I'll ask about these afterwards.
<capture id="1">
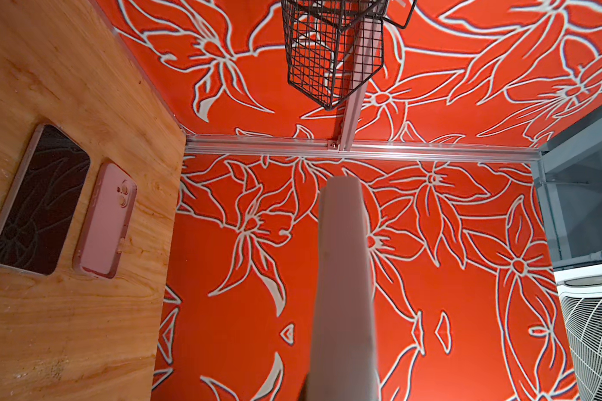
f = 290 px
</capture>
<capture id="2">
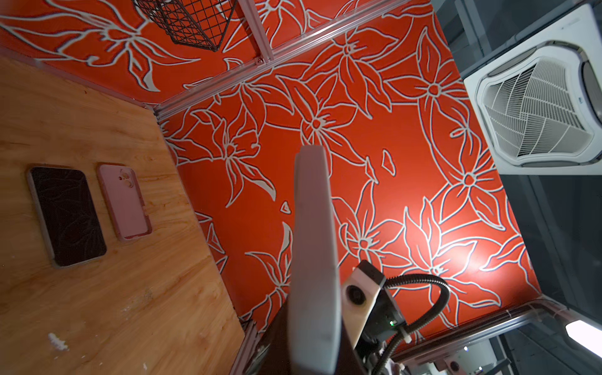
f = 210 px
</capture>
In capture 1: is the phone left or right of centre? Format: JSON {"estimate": "left"}
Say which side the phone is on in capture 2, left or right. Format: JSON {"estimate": "left"}
